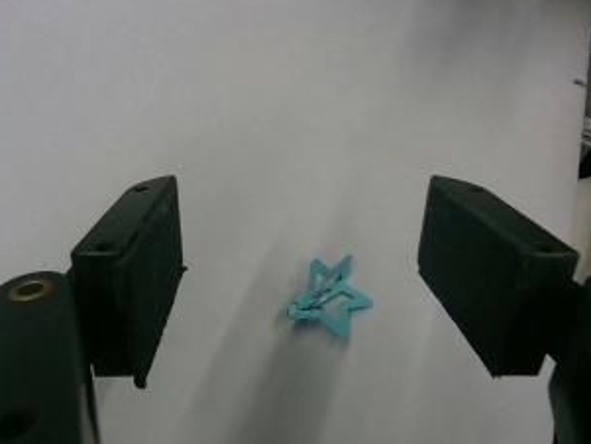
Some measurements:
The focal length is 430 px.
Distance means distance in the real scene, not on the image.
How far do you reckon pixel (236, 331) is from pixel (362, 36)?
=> 154 millimeters
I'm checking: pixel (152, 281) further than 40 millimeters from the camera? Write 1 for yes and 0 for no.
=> 1
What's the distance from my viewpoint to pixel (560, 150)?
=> 187 millimeters
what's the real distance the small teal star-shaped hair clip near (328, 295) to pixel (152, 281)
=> 71 millimeters
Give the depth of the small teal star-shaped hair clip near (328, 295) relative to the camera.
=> 137 millimeters
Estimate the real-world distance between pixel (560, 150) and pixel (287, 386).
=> 153 millimeters
